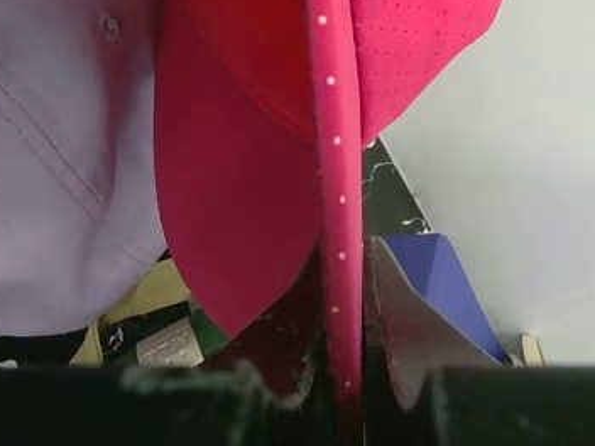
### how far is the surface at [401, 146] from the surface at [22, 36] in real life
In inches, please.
21.7 in

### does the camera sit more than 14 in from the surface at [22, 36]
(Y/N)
N

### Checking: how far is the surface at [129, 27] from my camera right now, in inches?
7.9 in

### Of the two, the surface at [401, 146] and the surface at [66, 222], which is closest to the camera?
the surface at [66, 222]

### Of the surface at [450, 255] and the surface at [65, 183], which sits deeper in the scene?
the surface at [450, 255]

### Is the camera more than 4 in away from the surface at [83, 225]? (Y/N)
Y

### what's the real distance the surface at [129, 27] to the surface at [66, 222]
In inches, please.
2.5 in

